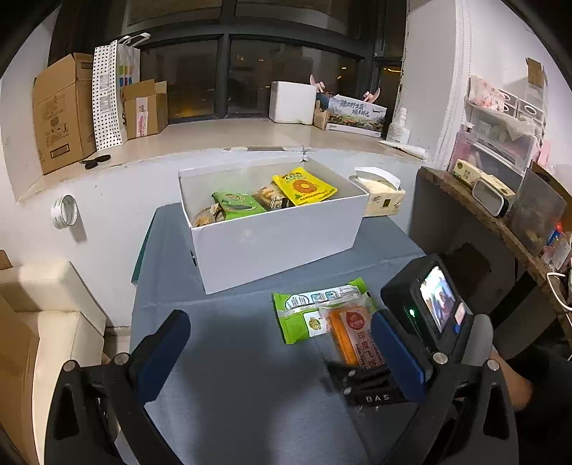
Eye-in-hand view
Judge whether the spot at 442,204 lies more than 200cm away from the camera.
no
